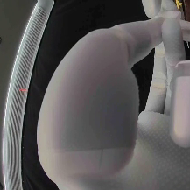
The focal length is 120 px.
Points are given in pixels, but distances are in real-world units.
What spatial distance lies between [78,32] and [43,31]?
0.680 metres

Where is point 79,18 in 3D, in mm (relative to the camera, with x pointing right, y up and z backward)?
(-186, 575, -1079)

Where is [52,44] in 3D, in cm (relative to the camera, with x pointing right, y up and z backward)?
(-49.5, 41.2, -126.5)

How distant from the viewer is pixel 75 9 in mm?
1142

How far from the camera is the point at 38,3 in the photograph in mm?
1322

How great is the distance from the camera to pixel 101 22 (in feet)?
2.997

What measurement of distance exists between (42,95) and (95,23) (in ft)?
2.552

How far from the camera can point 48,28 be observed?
4.531 feet

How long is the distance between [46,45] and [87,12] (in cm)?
59.2

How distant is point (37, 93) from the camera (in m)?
1.299

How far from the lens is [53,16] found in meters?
1.372

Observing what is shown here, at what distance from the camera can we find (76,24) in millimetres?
1083

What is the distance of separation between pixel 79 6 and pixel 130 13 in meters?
0.616

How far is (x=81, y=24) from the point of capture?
3.424 ft

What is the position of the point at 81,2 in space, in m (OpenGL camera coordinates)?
(-0.189, 0.753, -1.106)

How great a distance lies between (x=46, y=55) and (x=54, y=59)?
0.173 meters

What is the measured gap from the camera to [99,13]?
0.940 meters

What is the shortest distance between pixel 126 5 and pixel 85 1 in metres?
0.504
